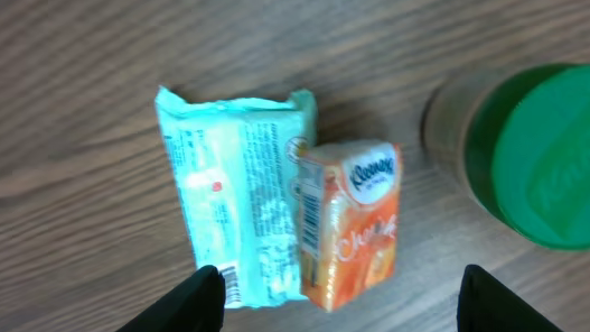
- how should the end effector move to reach the close green lid at (584, 151), relative to itself
Report lengths in millimetres.
- 86 millimeters to the right, then 20 millimeters up, then 41 millimeters forward.
- For a straight-on approach to the packet at (236, 140), what lateral and vertical repositioning does the gripper need first? Report lengths in millimetres.
- 46 millimeters to the left, then 3 millimeters up.
- Along the approach direction, how far must the gripper still advance to reach the packet at (236, 140)? Report lengths in millimetres.
- 87 millimeters.
- Does the barcode at (310, 201) lie left or right of the jaws?
- Left.
